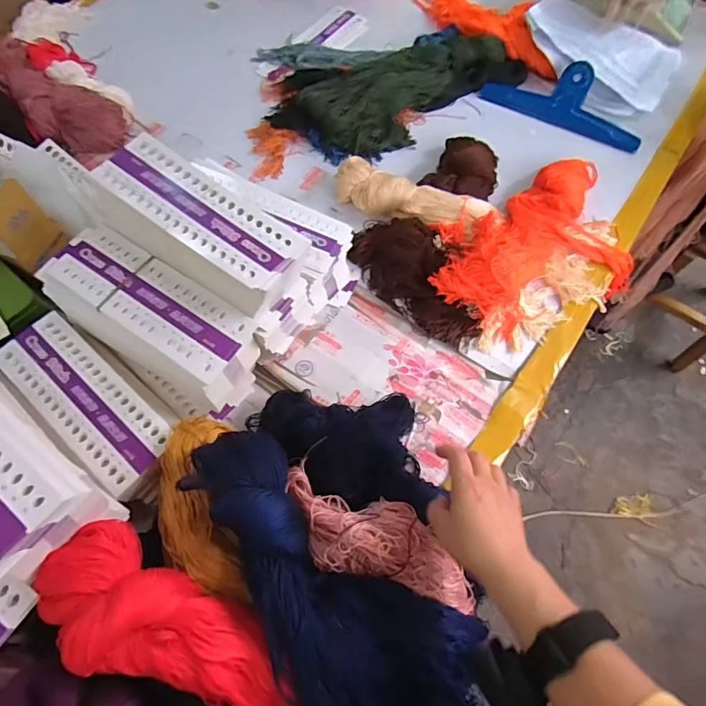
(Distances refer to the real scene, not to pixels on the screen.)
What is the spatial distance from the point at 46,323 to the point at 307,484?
0.376 metres

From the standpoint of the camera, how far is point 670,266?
1175 mm

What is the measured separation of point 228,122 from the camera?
2.761 ft

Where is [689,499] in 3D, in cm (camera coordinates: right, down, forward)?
(95.5, 41.7, 130.1)

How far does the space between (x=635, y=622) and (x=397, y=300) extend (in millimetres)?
1113

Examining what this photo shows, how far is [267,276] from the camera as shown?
473 millimetres

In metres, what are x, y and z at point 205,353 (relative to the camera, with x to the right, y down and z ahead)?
(-0.158, 0.000, 0.490)

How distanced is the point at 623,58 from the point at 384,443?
0.959 metres

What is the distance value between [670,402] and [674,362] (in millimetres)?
156

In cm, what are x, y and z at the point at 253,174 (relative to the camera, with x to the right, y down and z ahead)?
(-16.8, -30.2, 77.5)

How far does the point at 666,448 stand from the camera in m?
1.343

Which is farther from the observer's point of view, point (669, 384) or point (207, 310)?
point (669, 384)

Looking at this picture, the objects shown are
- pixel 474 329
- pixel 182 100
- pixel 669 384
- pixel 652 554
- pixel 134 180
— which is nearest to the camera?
pixel 134 180

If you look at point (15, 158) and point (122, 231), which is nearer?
point (122, 231)

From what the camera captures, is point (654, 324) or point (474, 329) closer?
point (474, 329)

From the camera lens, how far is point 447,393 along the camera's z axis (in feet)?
2.023

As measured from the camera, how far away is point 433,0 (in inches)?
39.11

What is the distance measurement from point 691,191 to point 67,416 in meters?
1.249

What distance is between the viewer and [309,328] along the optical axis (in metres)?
0.653

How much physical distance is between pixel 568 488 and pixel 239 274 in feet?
3.834

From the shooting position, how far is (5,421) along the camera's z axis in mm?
374

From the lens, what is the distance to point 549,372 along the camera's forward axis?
638 mm

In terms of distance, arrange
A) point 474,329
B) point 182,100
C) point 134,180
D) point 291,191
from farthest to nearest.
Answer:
point 182,100 > point 291,191 > point 474,329 > point 134,180
